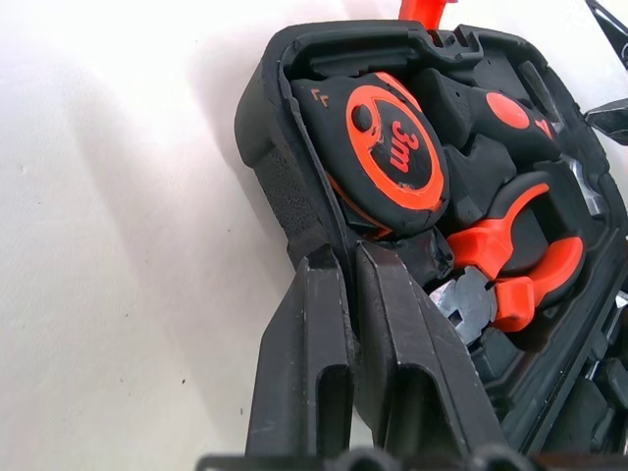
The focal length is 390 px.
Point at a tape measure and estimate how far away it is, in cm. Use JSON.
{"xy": [388, 151], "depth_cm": 11.5}
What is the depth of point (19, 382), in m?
0.084
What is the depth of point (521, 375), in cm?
12.4
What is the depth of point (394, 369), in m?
0.061
